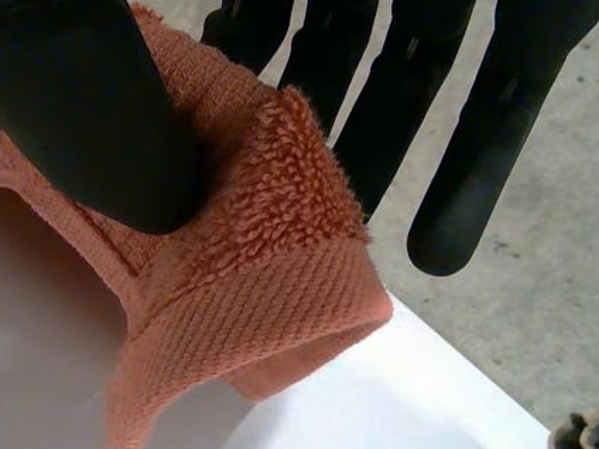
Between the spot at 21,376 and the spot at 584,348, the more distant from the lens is the spot at 584,348.
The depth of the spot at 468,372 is 53.9 centimeters.
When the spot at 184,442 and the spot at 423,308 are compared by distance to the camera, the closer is the spot at 184,442.
